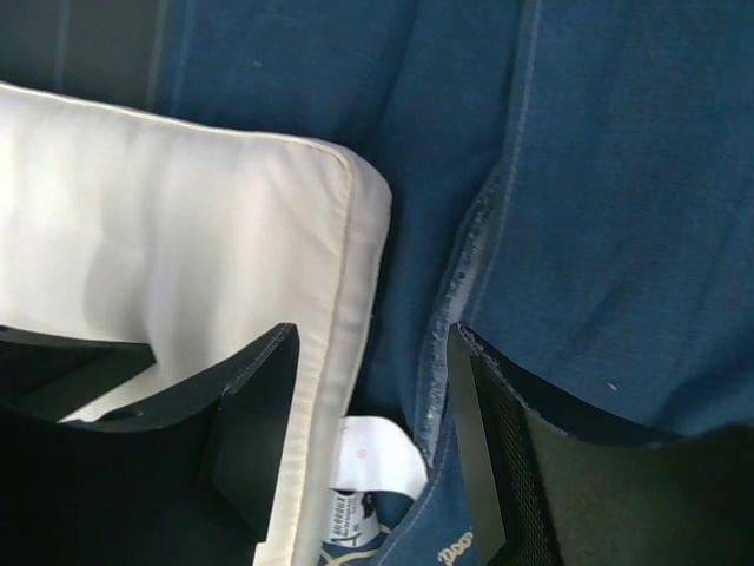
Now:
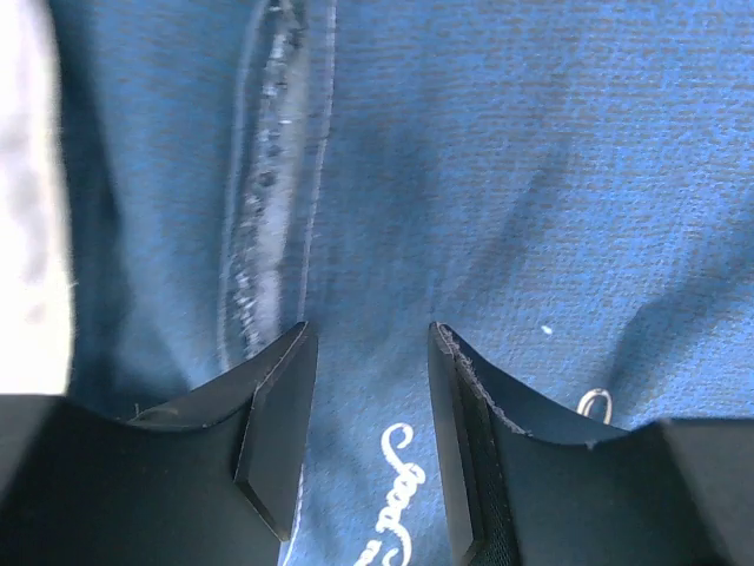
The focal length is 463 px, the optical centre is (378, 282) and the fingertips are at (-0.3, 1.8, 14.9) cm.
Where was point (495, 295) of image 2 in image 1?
[579, 358]
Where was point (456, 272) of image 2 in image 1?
[557, 341]
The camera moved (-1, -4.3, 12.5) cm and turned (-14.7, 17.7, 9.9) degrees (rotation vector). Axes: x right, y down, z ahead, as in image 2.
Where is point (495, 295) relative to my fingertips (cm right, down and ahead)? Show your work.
In image 1: (579, 358)
Lens distortion: small
With the camera's turn undone = (579, 358) rotated by (14.7, -17.7, -9.9) degrees = (424, 216)
Shift in y = 216 - 295 = -79 px
Pixels from centre = 216 - 282 = -66 px
Depth = (focal length × move down - pixels from centre × move ahead) / shift = (463 × (-4.3) - (-66) × 12.5) / (-79) = (-1990.9 - (-825)) / (-79) = -1165.9 / (-79) = 14.8 cm
Right of the camera = (x - centre x) × depth / focal length = (495 - 378) × 14.8 / 463 = 3.7 cm
Down from the camera = (y - centre y) × depth / focal length = (295 - 282) × 14.8 / 463 = 0.4 cm
From the fingertips = (right, down, depth) - fingertips = (3.7, 0.4, 14.8) - (-0.3, 1.8, 14.9) = (4.0, -1.4, -0.1) cm
Would closing now pinch that exact spot? maybe
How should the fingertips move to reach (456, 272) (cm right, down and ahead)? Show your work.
In image 1: (557, 341)
Lens distortion: small
With the camera's turn undone = (557, 341) rotated by (14.7, -17.7, -9.9) degrees = (403, 203)
Shift in y = 203 - 272 = -69 px
Pixels from centre = 203 - 282 = -79 px
Depth = (focal length × move down - pixels from centre × move ahead) / shift = (463 × (-4.3) - (-79) × 12.5) / (-69) = (-1990.9 - (-987.5)) / (-69) = -1003.4 / (-69) = 14.5 cm
Right of the camera = (x - centre x) × depth / focal length = (456 - 378) × 14.5 / 463 = 2.4 cm
Down from the camera = (y - centre y) × depth / focal length = (272 - 282) × 14.5 / 463 = -0.3 cm
From the fingertips = (right, down, depth) - fingertips = (2.4, -0.3, 14.5) - (-0.3, 1.8, 14.9) = (2.7, -2.1, -0.4) cm
Would closing now pinch that exact spot? maybe
